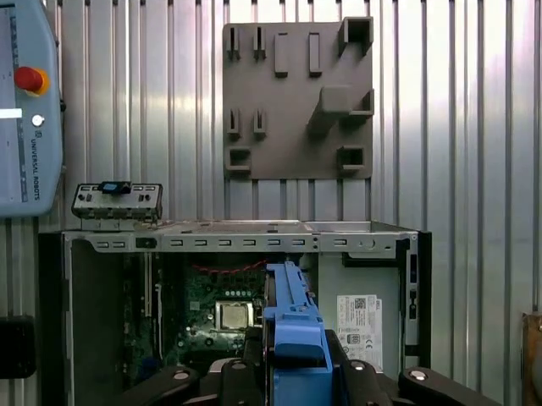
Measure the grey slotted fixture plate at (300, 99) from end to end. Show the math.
Physical size ≈ 21.3 cm
Edge pixels: (297, 22), (299, 177)
Apparent size = √((299 − 297)² + (177 − 22)²) = 155 px
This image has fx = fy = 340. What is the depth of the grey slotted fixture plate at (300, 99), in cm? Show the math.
Distance = focal length × physical size / apparent size = 340 × 21.3 / 155 = 46.7 cm
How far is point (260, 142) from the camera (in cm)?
46.2
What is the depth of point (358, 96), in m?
0.459
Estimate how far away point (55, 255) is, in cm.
30.5
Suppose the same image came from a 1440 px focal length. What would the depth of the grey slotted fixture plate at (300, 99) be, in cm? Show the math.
Distance = focal length × physical size / apparent size = 1440 × 21.3 / 155 = 197.9 cm
